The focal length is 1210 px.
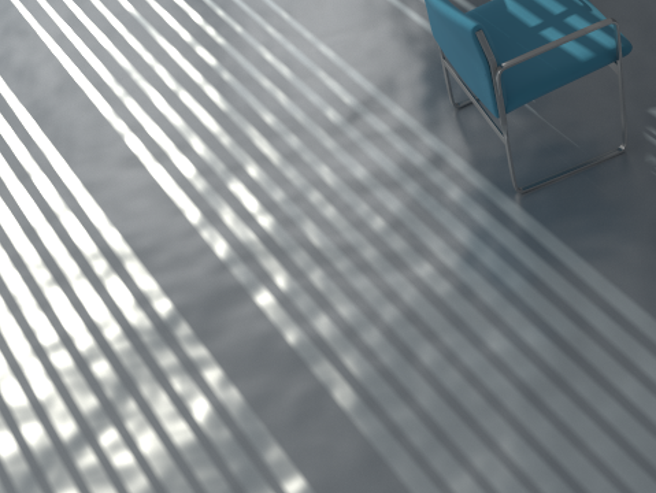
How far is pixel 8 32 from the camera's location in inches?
205

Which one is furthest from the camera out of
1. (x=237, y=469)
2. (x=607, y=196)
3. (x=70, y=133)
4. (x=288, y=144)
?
(x=70, y=133)

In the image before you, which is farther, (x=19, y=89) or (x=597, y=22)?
(x=19, y=89)

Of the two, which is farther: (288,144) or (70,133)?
(70,133)

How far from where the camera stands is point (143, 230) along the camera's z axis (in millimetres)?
4186

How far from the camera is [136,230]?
4.19 m

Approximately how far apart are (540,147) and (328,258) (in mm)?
806

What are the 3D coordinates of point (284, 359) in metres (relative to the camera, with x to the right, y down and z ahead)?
(-0.13, 0.34, 3.67)

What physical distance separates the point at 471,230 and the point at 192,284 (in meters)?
0.92

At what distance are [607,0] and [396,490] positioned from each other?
83.9 inches

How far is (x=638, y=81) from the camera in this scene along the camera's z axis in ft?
13.5

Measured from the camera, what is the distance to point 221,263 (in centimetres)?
400

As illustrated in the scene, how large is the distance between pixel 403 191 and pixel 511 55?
0.59m

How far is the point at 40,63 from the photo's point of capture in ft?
16.4

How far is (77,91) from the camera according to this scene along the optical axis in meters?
4.81

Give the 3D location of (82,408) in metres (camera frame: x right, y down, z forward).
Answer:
(-0.74, 0.49, 3.72)

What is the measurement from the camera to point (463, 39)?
350 cm

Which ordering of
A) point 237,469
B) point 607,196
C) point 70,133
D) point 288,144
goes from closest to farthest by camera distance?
point 237,469 → point 607,196 → point 288,144 → point 70,133

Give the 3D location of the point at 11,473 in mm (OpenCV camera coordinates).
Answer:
(-930, 665, 3617)

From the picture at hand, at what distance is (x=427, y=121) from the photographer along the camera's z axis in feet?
13.9

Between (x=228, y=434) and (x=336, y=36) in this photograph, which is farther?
(x=336, y=36)

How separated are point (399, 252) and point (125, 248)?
3.15 feet

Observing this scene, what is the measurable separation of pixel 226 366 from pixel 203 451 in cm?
30
